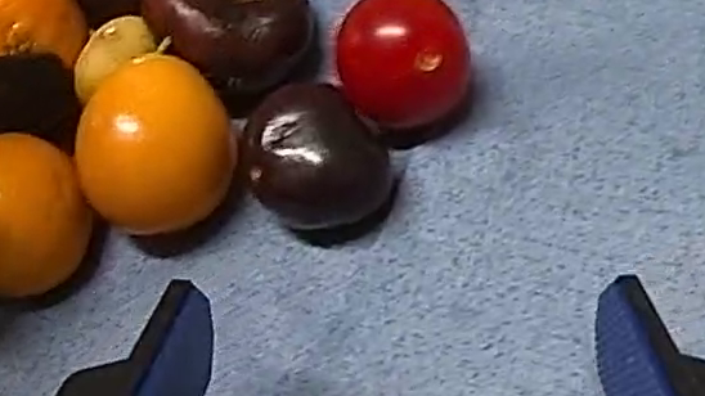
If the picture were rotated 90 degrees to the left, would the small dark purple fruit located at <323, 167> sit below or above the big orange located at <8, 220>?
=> above
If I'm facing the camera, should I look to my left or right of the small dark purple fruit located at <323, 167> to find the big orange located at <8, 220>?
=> right
